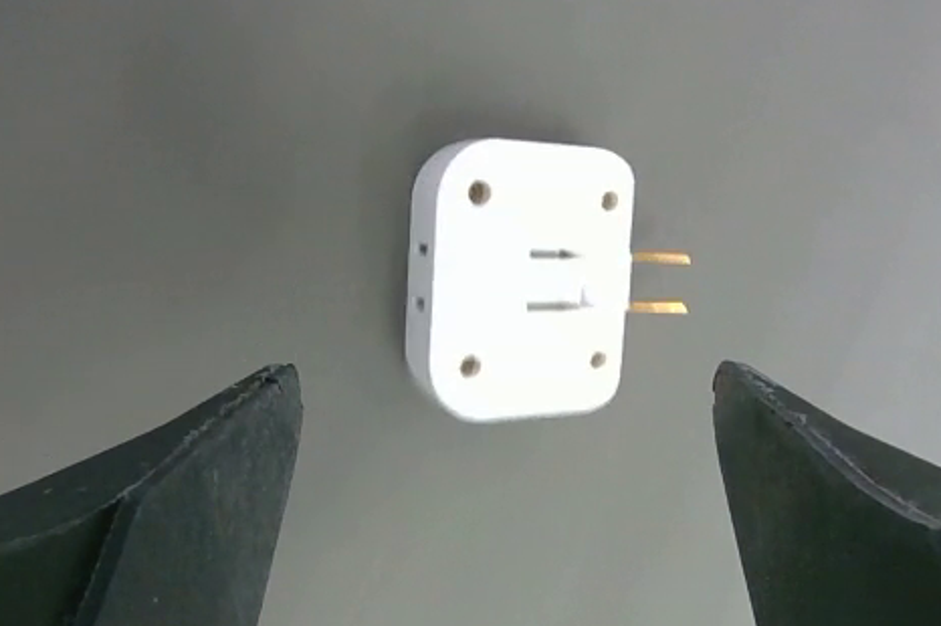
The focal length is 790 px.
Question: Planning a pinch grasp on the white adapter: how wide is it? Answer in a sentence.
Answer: The width across the white adapter works out to 5.6 centimetres.

